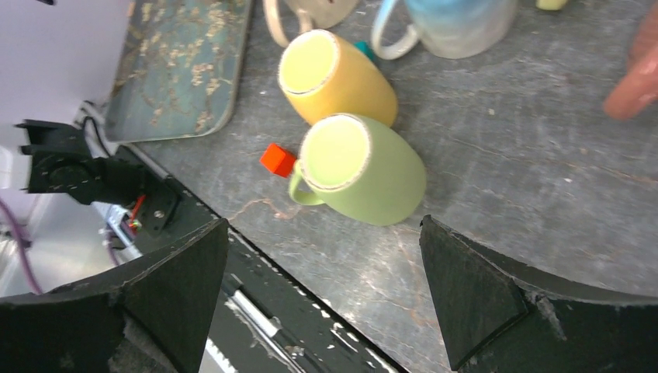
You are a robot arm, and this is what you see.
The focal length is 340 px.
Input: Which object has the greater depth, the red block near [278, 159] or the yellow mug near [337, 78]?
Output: the red block
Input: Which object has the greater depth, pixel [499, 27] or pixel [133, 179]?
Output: pixel [133, 179]
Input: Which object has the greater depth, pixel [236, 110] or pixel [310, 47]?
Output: pixel [236, 110]
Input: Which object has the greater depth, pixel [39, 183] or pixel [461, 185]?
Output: pixel [39, 183]
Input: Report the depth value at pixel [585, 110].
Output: around 250 millimetres
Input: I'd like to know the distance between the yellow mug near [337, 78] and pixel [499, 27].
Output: around 148 millimetres
